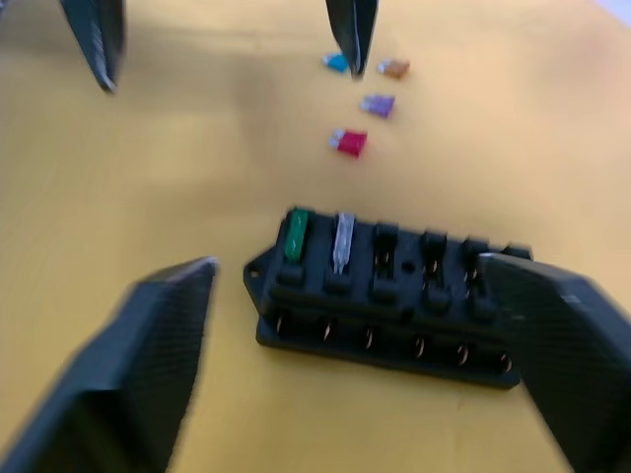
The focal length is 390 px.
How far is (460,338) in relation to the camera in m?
0.137

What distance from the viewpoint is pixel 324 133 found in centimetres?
22.8

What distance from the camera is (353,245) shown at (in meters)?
0.149

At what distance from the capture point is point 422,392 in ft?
0.459

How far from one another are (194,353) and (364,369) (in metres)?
0.077

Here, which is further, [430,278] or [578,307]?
[430,278]

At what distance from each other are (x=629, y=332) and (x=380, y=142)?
0.181 m

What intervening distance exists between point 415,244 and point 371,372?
5.2 cm

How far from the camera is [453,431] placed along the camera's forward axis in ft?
0.427

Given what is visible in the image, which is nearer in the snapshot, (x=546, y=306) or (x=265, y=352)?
(x=546, y=306)

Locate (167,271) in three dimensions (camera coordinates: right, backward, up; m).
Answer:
(-0.034, -0.088, -0.009)

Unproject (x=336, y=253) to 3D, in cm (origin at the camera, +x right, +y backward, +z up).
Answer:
(0.8, -14.3, -0.7)

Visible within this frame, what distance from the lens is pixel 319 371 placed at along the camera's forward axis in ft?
0.463

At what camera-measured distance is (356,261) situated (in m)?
0.145

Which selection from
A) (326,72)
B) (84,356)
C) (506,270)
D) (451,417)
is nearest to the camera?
(84,356)

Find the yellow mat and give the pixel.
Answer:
(198, 177)

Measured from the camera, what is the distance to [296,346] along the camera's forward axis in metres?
0.140

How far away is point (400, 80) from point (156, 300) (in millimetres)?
252
